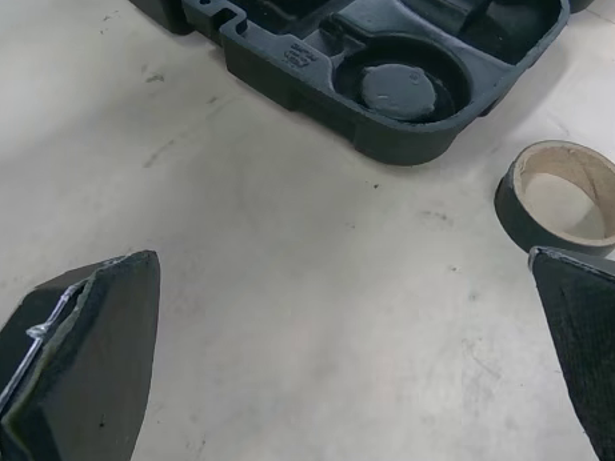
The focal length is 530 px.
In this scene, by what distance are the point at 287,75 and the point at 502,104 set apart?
0.098m

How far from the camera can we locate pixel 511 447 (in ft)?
0.554

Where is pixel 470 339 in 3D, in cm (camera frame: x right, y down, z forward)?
(5.6, 3.8, 18.5)

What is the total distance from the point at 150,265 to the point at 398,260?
122 millimetres

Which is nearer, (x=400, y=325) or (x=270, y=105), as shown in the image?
(x=400, y=325)

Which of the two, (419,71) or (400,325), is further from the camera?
(419,71)

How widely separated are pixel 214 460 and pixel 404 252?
9.8 centimetres

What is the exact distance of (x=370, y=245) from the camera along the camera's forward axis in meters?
0.201

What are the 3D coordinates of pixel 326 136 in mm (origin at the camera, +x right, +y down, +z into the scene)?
(8, -40, 226)

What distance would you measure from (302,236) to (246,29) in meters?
0.099

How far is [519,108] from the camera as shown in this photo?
23.7 centimetres

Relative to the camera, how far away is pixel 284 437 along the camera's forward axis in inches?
6.57

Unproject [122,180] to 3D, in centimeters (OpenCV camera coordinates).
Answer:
(-7.5, -2.0, 20.9)

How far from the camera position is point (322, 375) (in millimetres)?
177

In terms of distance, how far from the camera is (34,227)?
0.196 m

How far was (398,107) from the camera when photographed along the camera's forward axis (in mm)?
217

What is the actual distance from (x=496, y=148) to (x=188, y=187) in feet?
0.426

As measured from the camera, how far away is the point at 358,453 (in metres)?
0.166

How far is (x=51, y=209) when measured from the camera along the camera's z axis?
0.200m

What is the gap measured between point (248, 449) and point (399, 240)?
3.61 inches
